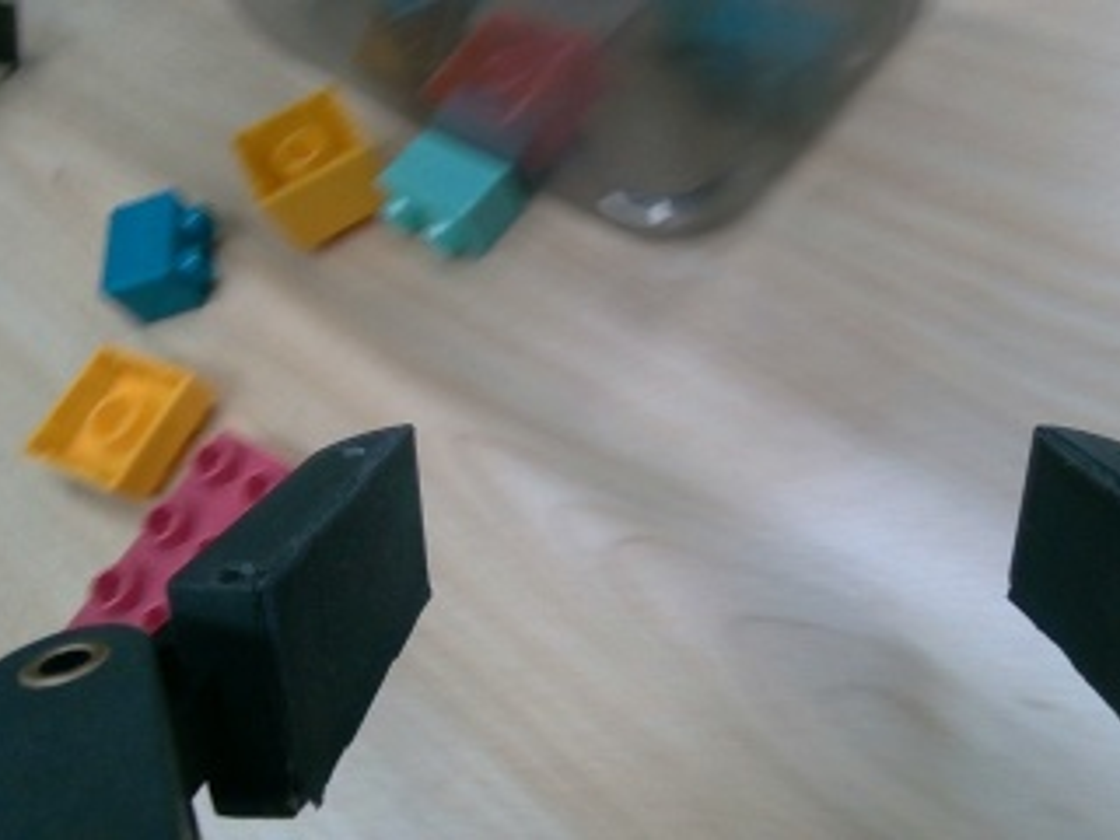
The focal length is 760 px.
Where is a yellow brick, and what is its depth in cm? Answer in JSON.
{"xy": [120, 428], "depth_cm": 18.6}
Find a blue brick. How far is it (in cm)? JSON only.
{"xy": [159, 232], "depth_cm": 20.3}
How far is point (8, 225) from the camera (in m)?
0.239
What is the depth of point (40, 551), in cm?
18.1
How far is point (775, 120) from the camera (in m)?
0.201
